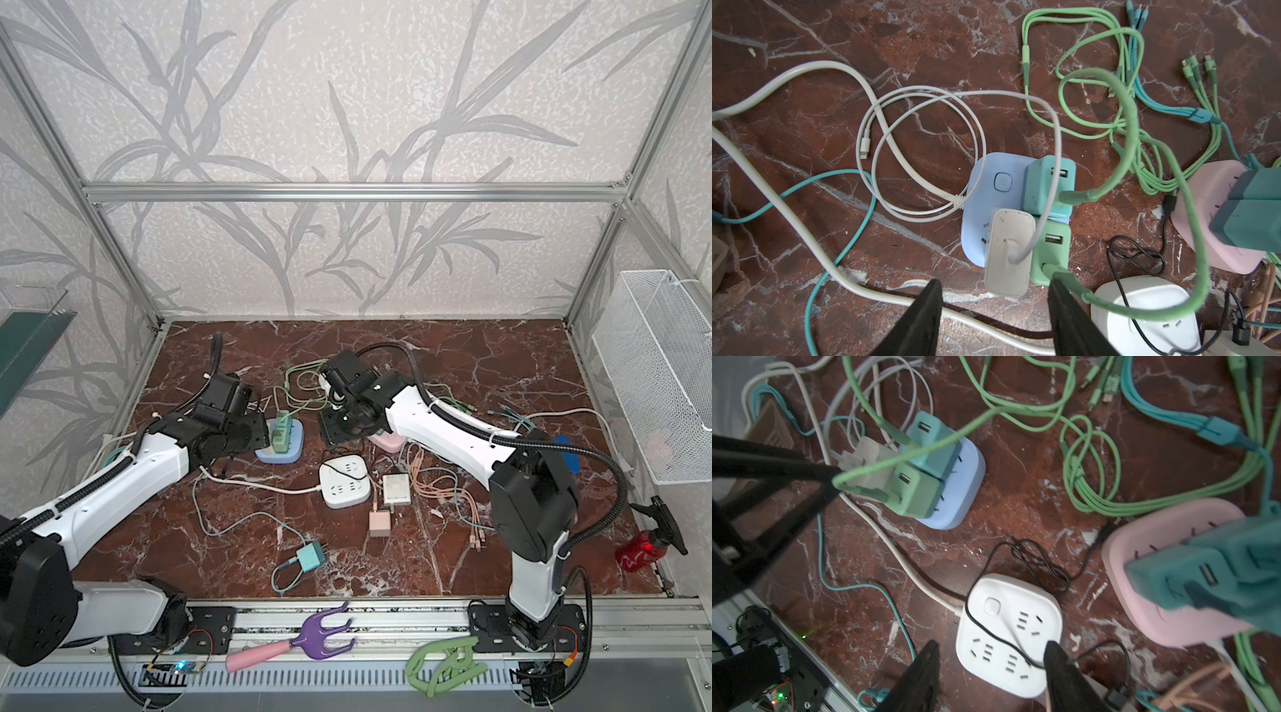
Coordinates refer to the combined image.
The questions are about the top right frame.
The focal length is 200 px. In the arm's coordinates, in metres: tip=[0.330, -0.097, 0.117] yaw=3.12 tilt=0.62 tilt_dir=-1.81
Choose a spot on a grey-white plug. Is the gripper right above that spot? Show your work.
Grey-white plug: at (1001, 278)
Where the gripper would land: (987, 278)
Error right in the picture ≈ 0.008 m
Error up in the picture ≈ -0.001 m
Picture right, in the arm's axes = (cos(yaw), sin(yaw)) = (cos(3.12), sin(3.12)) = (-1.000, 0.022)
Picture up, in the arm's axes = (-sin(yaw), cos(yaw)) = (-0.022, -1.000)
Move = error right × picture right + error up × picture up = 0.008 × (-1.000, 0.022) + (-0.001) × (-0.022, -1.000) = (-0.008, 0.001) m
Goal = tip + move = (0.330, -0.097) + (-0.008, 0.001) = (0.322, -0.096) m
Length of the move = √((-0.008)² + 0.001²) = 0.008 m
Lined up (within 0.02 m)? 0.008 < 0.02, so yes
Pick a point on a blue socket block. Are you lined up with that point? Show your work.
Blue socket block: at (976, 215)
Where the gripper would land: (987, 278)
Error right in the picture ≈ -0.003 m
Error up in the picture ≈ 0.030 m
Picture right, in the arm's axes = (cos(yaw), sin(yaw)) = (cos(3.12), sin(3.12)) = (-1.000, 0.022)
Picture up, in the arm's axes = (-sin(yaw), cos(yaw)) = (-0.022, -1.000)
Move = error right × picture right + error up × picture up = -0.003 × (-1.000, 0.022) + 0.030 × (-0.022, -1.000) = (0.002, -0.030) m
Goal = tip + move = (0.330, -0.097) + (0.002, -0.030) = (0.332, -0.127) m
Length of the move = √(0.002² + (-0.030)²) = 0.030 m
Lined up (within 0.02 m)? 0.030 ≥ 0.02, so no
